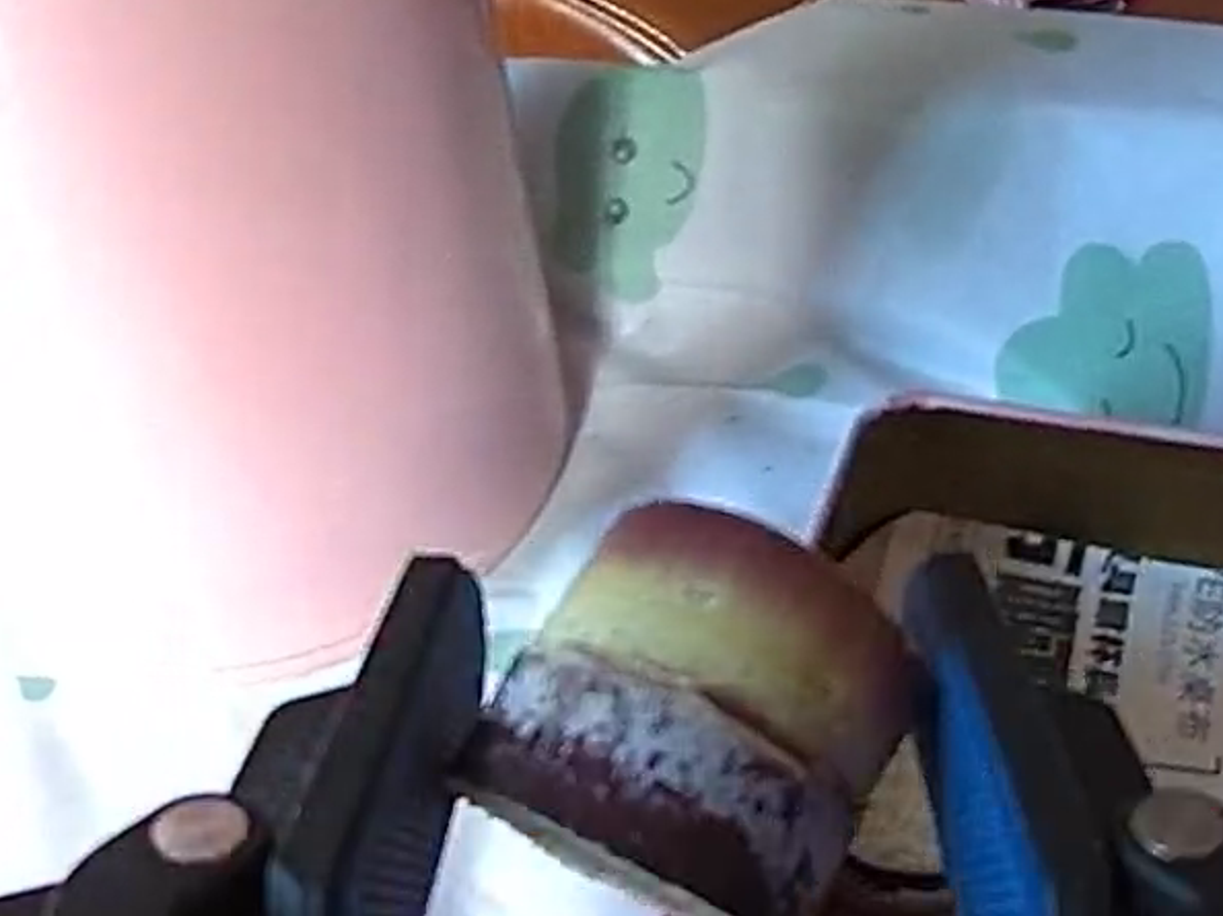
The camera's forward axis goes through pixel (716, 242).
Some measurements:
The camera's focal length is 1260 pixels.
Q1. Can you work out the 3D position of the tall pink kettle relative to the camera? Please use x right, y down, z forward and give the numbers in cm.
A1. (-7.8, -3.4, 15.4)

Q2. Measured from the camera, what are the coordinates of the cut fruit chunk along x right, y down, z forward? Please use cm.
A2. (0.1, 3.4, 8.9)

